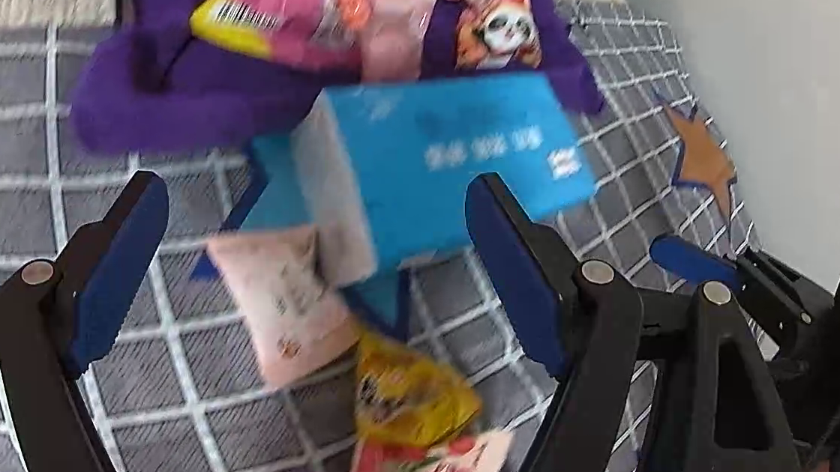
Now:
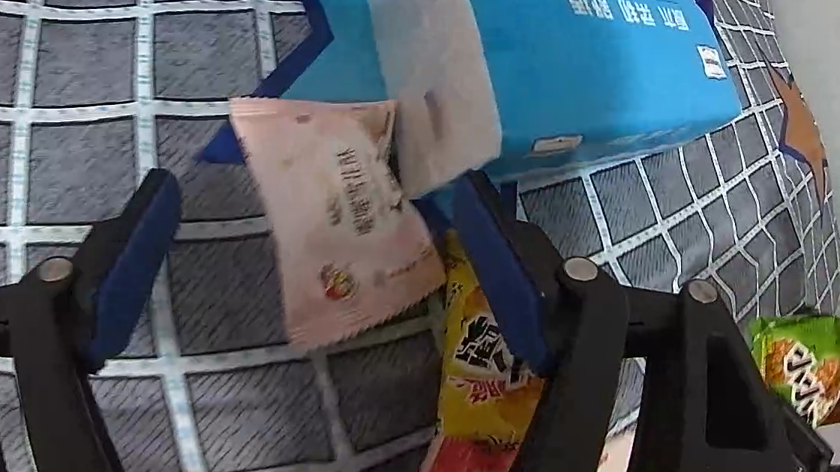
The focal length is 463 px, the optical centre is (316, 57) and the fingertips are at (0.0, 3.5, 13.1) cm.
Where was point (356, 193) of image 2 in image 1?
[294, 292]
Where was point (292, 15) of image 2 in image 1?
[239, 168]
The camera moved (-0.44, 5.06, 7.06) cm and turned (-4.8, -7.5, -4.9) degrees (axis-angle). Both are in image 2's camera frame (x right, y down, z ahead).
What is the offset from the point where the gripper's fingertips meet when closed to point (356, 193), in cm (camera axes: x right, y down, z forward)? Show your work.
Match in image 1: (294, 292)
Lens distortion: too large to triangulate
Depth ≈ 12.1 cm
Right of the camera ≈ 1.1 cm
Down from the camera ≈ 3.7 cm
From the fingertips = (right, down, depth) - fingertips = (1.1, 3.7, 12.1) - (0.0, 3.5, 13.1) = (1.1, 0.2, -1.0) cm
Would the fingertips close on that exact spot? yes
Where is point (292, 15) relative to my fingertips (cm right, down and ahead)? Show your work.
Match in image 1: (239, 168)
Lens distortion: small
Corrected for the turn = (239, 168) rotated by (4.8, 7.5, 4.9) degrees = (294, 122)
Parallax in y = 122 - 15 = 107 px
Pixels from centre = 122 - 57 = 65 px
Depth = (focal length * move down - pixels from centre * move ahead) / parallax = (463 * 5.06 - 65 * 7.06) / 107 = (2342.78 - 458.9) / 107 = 1883.88 / 107 = 17.6 cm
Right of the camera = (x - centre x) * depth / focal length = (292 - 316) * 17.6 / 463 = -0.9 cm
Down from the camera = (y - centre y) * depth / focal length = (15 - 57) * 17.6 / 463 = -1.6 cm
From the fingertips = (right, down, depth) - fingertips = (-0.9, -1.6, 17.6) - (0.0, 3.5, 13.1) = (-0.9, -5.1, 4.5) cm
Would the fingertips close on that exact spot? no
